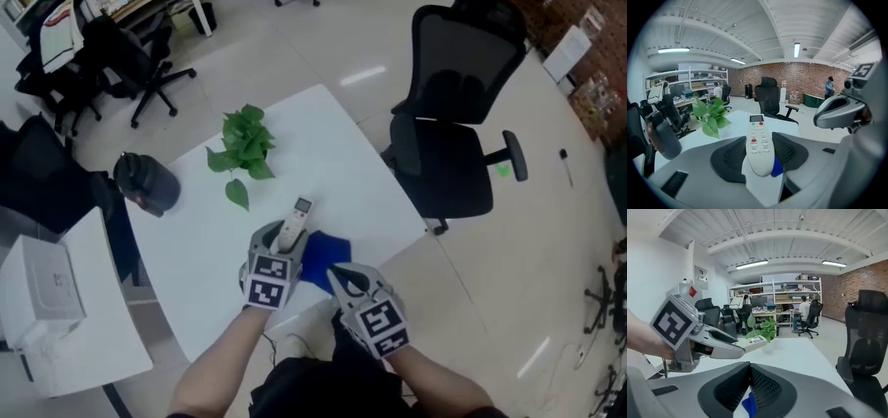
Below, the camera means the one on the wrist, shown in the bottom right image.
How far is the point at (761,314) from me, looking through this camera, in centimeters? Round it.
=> around 236 centimeters
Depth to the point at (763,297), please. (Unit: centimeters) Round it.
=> around 290 centimeters
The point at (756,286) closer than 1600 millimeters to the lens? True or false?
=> false
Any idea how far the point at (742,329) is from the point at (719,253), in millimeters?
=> around 2630 millimeters
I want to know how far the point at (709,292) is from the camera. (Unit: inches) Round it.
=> around 85 inches
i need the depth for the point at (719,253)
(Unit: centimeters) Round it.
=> around 234 centimeters
